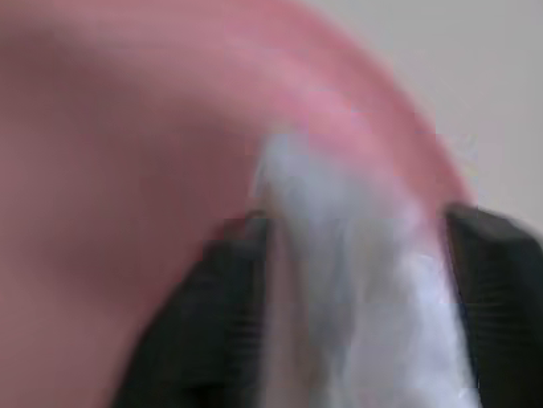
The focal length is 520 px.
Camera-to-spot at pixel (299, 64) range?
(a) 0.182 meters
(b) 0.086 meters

(a) 0.182 meters

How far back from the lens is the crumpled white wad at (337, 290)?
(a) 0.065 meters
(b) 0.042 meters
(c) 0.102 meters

(c) 0.102 meters

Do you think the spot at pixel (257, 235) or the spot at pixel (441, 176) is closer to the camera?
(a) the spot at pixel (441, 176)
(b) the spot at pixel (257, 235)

(b) the spot at pixel (257, 235)

